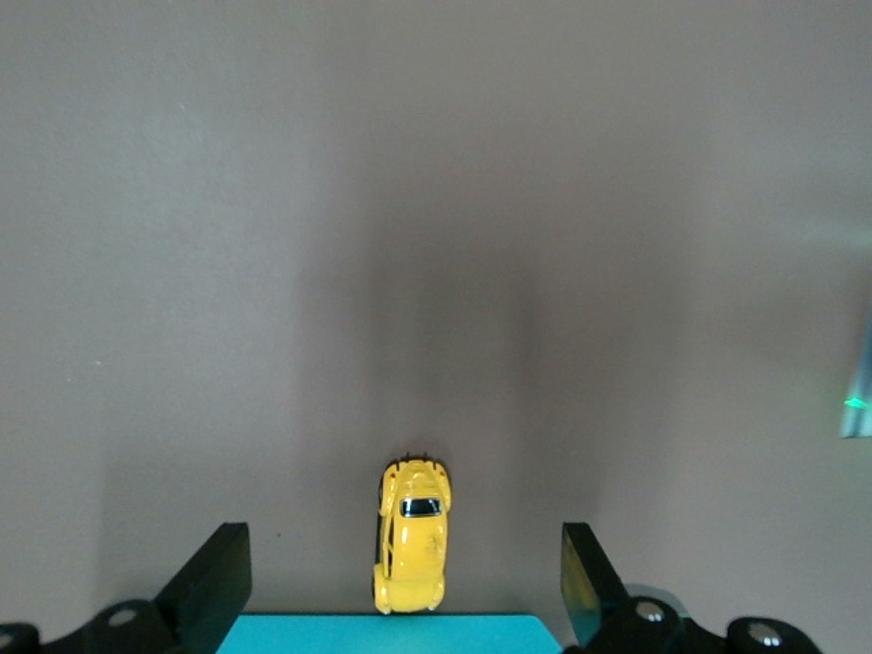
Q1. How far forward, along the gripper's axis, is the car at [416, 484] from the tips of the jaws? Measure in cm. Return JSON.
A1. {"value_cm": 16.4}

